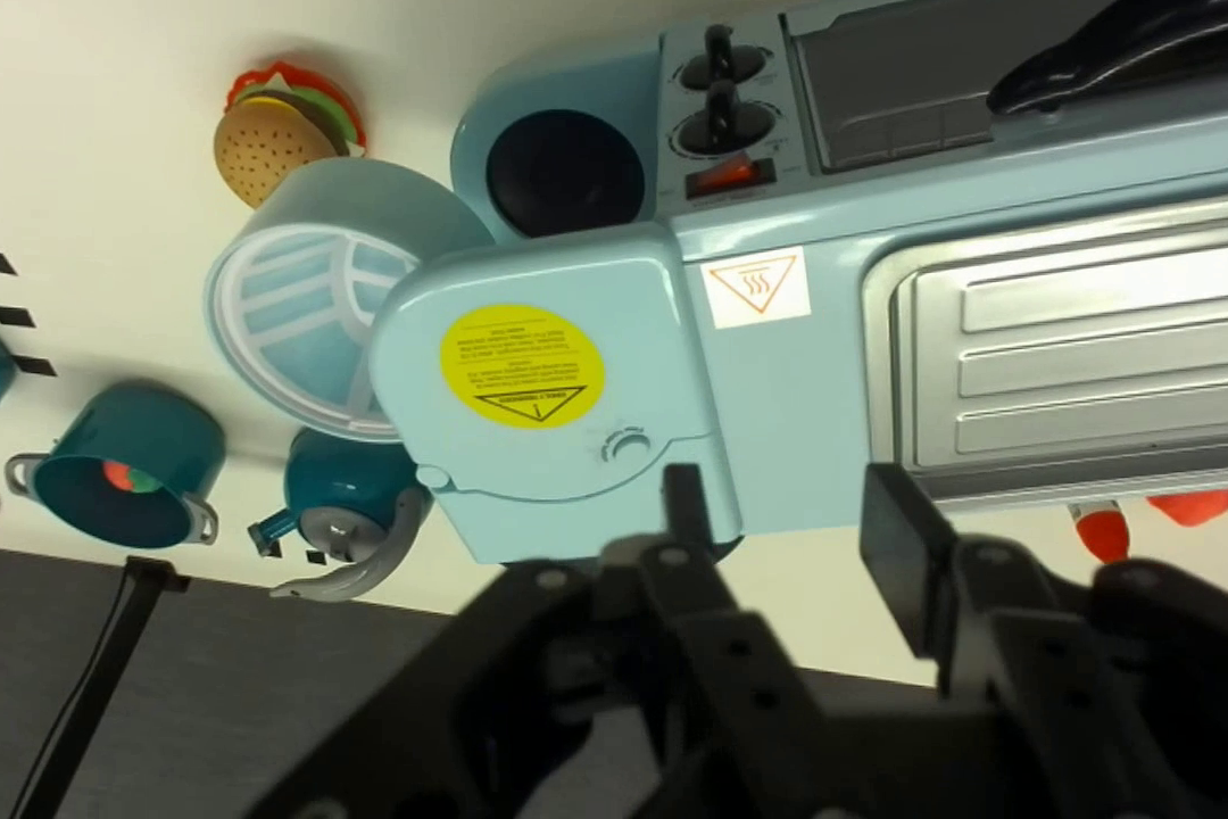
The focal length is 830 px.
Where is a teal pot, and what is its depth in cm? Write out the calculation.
Location: (124, 479)
Opposite edges: (21, 454), (218, 472)
Apparent span = sqrt((218 - 21)^2 + (472 - 454)^2) = 198 px
True span ≈ 15.9 cm
Distance = focal length * true span / apparent span = 830 * 15.9 / 198 = 66.7 cm
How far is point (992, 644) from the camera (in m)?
0.102
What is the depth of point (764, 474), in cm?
36.1
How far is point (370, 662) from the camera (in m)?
1.418
